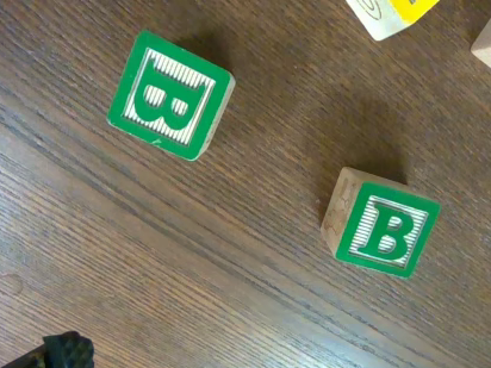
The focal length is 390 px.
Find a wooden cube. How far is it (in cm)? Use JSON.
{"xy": [386, 17], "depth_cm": 12.6}
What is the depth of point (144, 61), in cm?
11.5
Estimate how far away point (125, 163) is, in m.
0.152
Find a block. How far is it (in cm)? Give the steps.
Pixel: (175, 87)
Edges: (123, 76), (220, 120)
Size in pixels = sqrt((220 - 123)**2 + (120 - 76)**2) = 107 px
Physical size ~ 3.1 cm
Depth = focal length * physical size / size in pixels = 390 * 3.1 / 107 = 11.3 cm
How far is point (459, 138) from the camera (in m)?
0.159
